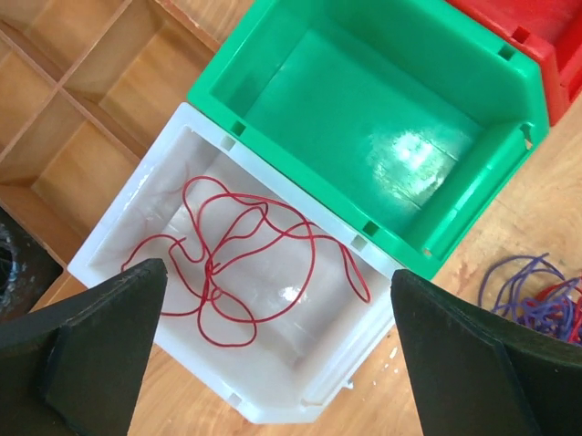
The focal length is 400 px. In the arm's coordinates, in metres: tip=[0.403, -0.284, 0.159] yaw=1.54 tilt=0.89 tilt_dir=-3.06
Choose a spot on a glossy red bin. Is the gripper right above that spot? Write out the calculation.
Glossy red bin: pixel (566, 32)
Going straight down, the gripper lands at: (305, 250)
Offset right in the picture: about 0.170 m
Offset up in the picture: about 0.149 m
Picture right, in the arm's axes = (cos(yaw), sin(yaw)) = (cos(1.54), sin(1.54)) = (0.031, 1.000)
Picture up, in the arm's axes = (-sin(yaw), cos(yaw)) = (-1.000, 0.031)
Move = offset right * picture right + offset up * picture up = 0.170 * (0.031, 1.000) + 0.149 * (-1.000, 0.031) = (-0.144, 0.175) m
Target = tip + move = (0.403, -0.284) + (-0.144, 0.175) = (0.259, -0.109) m
Length of the move = sqrt((-0.144)^2 + 0.175^2) = 0.227 m
Lined up (within 0.02 m)? 0.227 >= 0.02, so no
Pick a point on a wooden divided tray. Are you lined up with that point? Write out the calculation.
Wooden divided tray: pixel (50, 134)
Going straight down, the gripper lands at: (305, 250)
Offset right in the picture: about -0.182 m
Offset up in the picture: about 0.080 m
Picture right, in the arm's axes = (cos(yaw), sin(yaw)) = (cos(1.54), sin(1.54)) = (0.031, 1.000)
Picture up, in the arm's axes = (-sin(yaw), cos(yaw)) = (-1.000, 0.031)
Move = offset right * picture right + offset up * picture up = -0.182 * (0.031, 1.000) + 0.080 * (-1.000, 0.031) = (-0.086, -0.180) m
Target = tip + move = (0.403, -0.284) + (-0.086, -0.180) = (0.317, -0.464) m
Length of the move = sqrt((-0.086)^2 + (-0.180)^2) = 0.199 m
Lined up (within 0.02 m)? 0.199 >= 0.02, so no
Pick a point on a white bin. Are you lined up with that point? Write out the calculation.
White bin: pixel (278, 378)
Going straight down, the gripper lands at: (305, 250)
Offset right in the picture: about -0.015 m
Offset up in the picture: about -0.087 m
Picture right, in the arm's axes = (cos(yaw), sin(yaw)) = (cos(1.54), sin(1.54)) = (0.031, 1.000)
Picture up, in the arm's axes = (-sin(yaw), cos(yaw)) = (-1.000, 0.031)
Move = offset right * picture right + offset up * picture up = -0.015 * (0.031, 1.000) + (-0.087) * (-1.000, 0.031) = (0.087, -0.018) m
Target = tip + move = (0.403, -0.284) + (0.087, -0.018) = (0.490, -0.302) m
Length of the move = sqrt(0.087^2 + (-0.018)^2) = 0.089 m
Lined up (within 0.02 m)? 0.089 >= 0.02, so no
